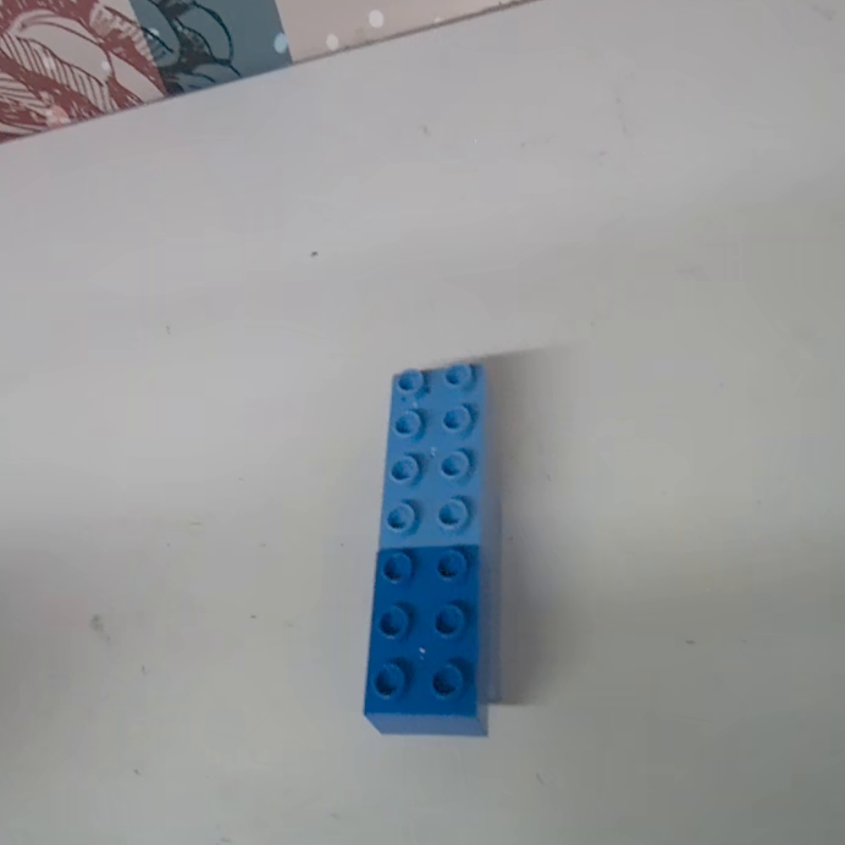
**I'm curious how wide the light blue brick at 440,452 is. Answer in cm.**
2.9 centimetres

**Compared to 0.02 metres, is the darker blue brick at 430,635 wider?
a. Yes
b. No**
a. Yes

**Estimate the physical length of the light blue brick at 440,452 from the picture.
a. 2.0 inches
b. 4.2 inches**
a. 2.0 inches

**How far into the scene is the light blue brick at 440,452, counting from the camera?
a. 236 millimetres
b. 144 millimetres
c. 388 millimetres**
a. 236 millimetres

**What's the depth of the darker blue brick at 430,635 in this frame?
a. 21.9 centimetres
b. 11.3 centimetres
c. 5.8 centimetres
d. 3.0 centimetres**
a. 21.9 centimetres

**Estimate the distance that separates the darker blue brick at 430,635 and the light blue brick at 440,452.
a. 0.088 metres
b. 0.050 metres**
b. 0.050 metres

